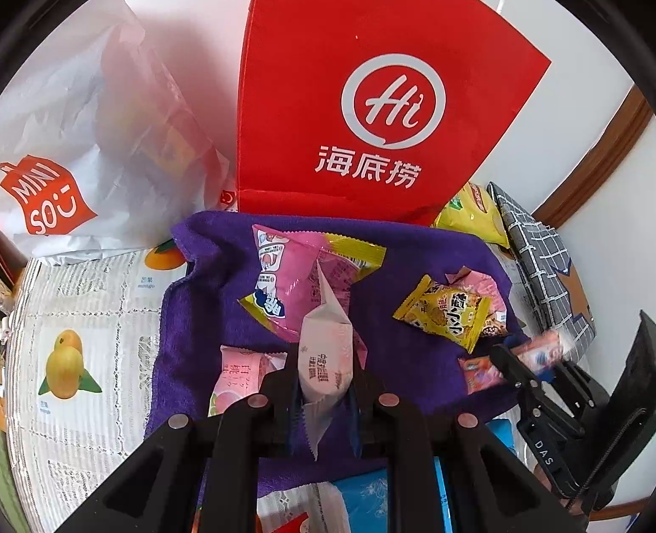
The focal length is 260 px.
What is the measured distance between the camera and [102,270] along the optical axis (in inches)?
7.23

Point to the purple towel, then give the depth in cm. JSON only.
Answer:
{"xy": [207, 262], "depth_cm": 17.2}

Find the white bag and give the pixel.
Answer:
(72, 131)

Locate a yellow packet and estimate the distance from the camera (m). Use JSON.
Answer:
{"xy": [446, 319], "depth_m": 0.213}

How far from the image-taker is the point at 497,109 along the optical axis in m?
0.158

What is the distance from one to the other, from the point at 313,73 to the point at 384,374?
23.4cm

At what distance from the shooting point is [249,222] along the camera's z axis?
8.48 inches

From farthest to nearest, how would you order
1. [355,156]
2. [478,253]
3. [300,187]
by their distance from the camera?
[478,253] > [300,187] > [355,156]

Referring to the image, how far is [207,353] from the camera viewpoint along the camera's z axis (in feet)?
0.514

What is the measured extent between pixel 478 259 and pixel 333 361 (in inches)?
10.88

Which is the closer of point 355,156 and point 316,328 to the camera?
point 316,328

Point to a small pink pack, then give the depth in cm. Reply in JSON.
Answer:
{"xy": [236, 380], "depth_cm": 14.6}

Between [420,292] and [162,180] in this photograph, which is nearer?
[162,180]

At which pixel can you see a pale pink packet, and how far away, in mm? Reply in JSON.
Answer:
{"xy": [324, 363], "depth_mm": 89}

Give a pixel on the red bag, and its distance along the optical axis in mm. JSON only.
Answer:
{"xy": [368, 97], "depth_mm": 158}

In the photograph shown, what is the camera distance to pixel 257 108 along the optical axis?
153 mm

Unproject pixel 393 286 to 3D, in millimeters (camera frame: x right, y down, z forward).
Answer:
(65, 19, 254)

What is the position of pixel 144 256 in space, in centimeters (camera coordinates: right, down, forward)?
(-17.5, -1.3, 20.4)

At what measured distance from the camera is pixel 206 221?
0.197 metres

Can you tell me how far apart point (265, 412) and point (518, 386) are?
18.2 centimetres

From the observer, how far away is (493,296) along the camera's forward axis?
0.213 meters

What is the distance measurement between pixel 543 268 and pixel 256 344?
0.406 metres

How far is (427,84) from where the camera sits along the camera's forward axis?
0.485 feet
